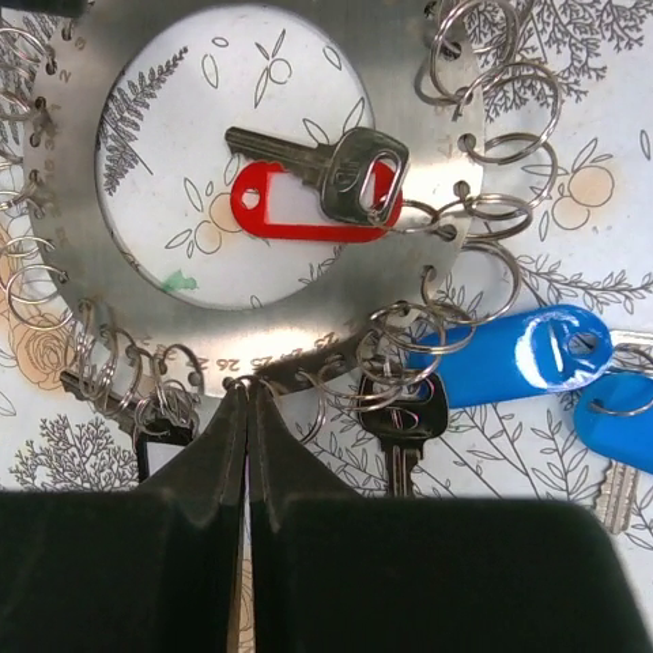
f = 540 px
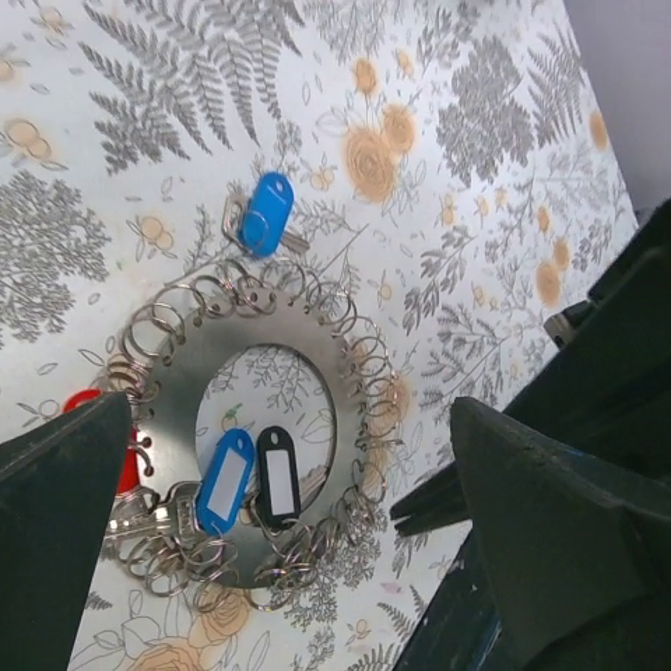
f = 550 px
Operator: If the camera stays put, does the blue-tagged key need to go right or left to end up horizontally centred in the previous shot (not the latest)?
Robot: Left.
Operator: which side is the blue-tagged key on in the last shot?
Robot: Left.
